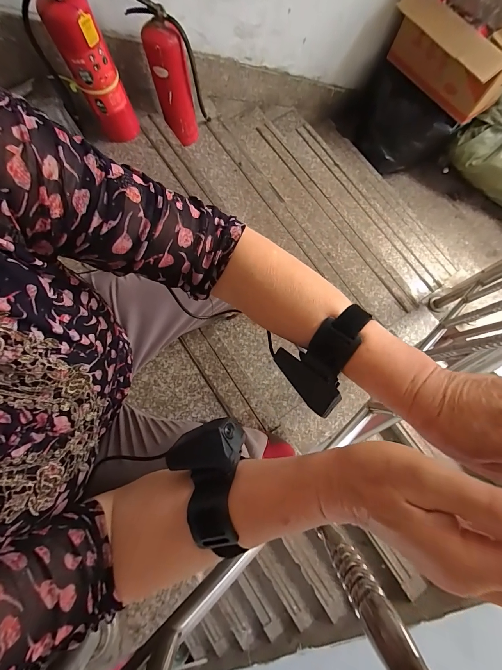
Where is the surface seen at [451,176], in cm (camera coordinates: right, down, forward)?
(136.4, -108.8, 193.1)

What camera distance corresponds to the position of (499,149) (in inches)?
65.03

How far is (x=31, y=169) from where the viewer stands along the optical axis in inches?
6.84

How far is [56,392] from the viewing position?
0.27 metres

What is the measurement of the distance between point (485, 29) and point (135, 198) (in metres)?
2.13

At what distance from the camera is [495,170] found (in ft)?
5.53

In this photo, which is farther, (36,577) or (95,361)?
(95,361)

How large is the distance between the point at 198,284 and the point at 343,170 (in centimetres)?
167.2

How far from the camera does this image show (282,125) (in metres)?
1.64

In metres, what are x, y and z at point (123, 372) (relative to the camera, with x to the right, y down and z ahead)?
(-0.184, 0.050, 0.445)

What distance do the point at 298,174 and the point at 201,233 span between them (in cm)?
138.8

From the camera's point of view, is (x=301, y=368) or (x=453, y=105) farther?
(x=453, y=105)

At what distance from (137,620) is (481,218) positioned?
2.53 m

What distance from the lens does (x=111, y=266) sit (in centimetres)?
24.3

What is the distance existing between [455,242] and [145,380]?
6.965ft

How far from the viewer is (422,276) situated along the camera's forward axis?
59.73 inches

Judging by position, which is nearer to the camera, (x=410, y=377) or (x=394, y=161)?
(x=410, y=377)

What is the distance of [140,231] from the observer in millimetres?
223

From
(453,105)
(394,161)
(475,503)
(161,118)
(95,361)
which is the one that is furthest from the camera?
(394,161)

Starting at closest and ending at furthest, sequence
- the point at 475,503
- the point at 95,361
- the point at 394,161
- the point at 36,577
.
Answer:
the point at 475,503
the point at 36,577
the point at 95,361
the point at 394,161

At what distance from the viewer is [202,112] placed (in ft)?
3.83

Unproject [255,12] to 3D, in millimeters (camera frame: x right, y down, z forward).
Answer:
(20, -1280, 1099)

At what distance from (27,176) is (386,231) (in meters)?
1.67
